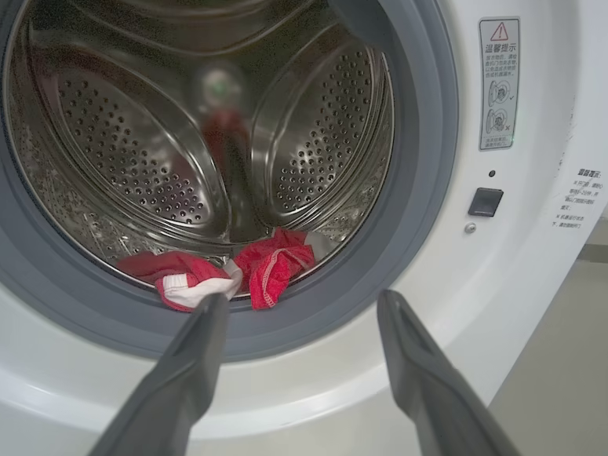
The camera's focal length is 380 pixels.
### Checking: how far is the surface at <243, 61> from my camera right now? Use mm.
Around 560mm

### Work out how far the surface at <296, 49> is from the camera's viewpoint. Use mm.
Around 546mm

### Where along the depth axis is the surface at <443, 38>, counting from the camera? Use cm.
Around 23.8cm

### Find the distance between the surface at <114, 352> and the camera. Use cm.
Around 30.5cm

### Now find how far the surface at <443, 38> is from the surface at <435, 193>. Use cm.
Around 10.2cm

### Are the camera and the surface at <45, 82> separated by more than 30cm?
Yes

